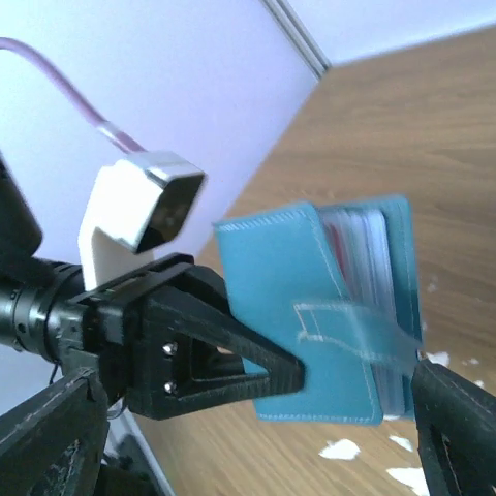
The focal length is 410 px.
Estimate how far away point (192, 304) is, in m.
0.191
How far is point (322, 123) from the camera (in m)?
0.687
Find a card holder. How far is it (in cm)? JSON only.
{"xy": [287, 288], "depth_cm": 17.3}
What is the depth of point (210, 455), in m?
0.438
